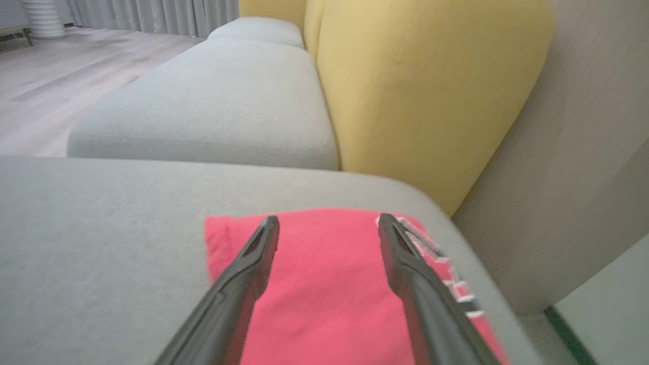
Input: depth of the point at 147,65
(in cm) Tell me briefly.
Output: It's roughly 182.9 cm from the lens.
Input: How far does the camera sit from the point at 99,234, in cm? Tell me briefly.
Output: The depth is 22.6 cm.
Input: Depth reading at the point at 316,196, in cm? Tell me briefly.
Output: Roughly 33.4 cm from the viewpoint.
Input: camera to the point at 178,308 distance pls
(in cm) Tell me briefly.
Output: It's roughly 18.9 cm from the lens.
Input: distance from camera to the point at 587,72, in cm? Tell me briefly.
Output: 37.0 cm, roughly.
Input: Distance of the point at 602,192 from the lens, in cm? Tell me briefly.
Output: It's roughly 36.8 cm from the lens.
